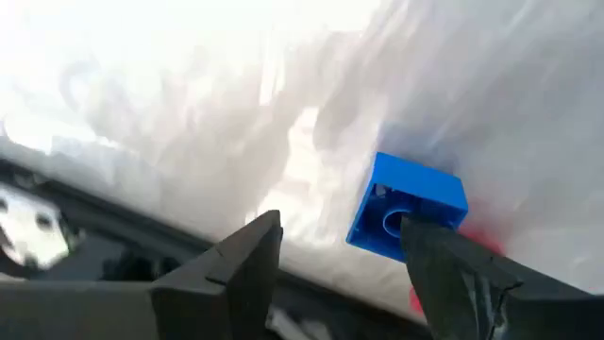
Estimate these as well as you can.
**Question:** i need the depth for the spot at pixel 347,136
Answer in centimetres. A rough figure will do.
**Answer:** ~11 cm

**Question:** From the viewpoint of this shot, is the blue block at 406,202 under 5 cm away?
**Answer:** no

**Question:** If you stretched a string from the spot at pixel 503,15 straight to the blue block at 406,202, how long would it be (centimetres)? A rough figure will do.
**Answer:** ~6 cm

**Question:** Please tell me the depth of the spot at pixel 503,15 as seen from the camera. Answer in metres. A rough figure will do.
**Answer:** ~0.08 m

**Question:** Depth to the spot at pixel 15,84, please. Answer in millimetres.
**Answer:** ~143 mm

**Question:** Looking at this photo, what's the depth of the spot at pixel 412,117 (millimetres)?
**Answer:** ~102 mm

